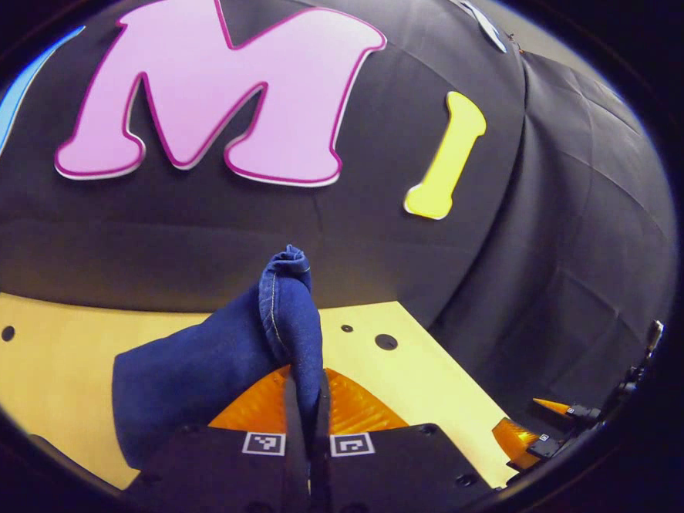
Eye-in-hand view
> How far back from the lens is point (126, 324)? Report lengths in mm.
330
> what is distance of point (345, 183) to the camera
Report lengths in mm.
337
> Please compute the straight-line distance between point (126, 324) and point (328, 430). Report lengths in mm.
500
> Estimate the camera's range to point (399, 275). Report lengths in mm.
564
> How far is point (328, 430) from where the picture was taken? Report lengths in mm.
68
